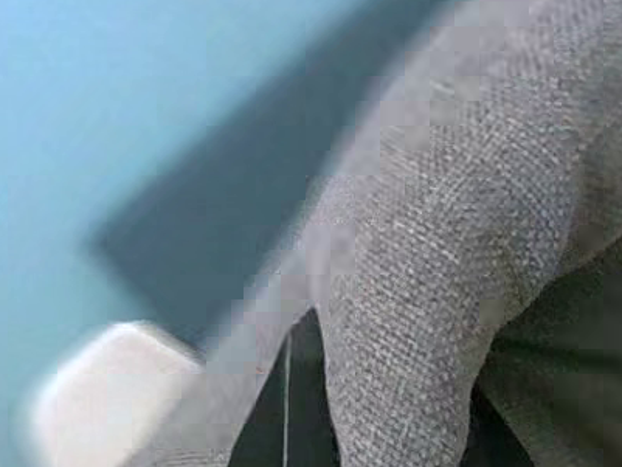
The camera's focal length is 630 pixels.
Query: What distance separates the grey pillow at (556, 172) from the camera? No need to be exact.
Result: Approximately 7 centimeters
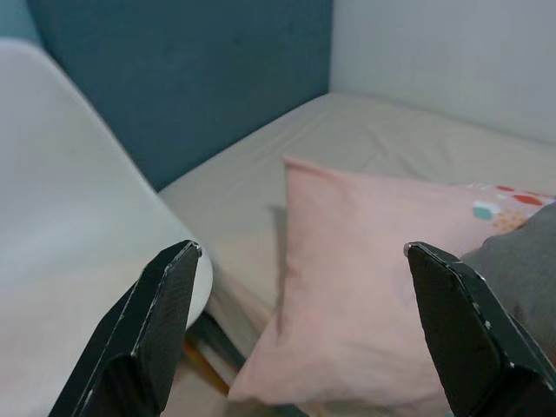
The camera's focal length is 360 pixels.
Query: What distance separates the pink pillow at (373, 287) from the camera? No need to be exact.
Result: Approximately 44 centimeters
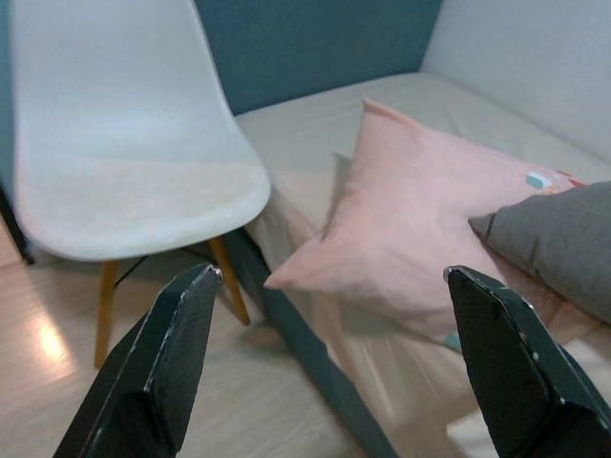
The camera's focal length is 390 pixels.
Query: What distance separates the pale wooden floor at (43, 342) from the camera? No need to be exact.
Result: Approximately 88 centimeters
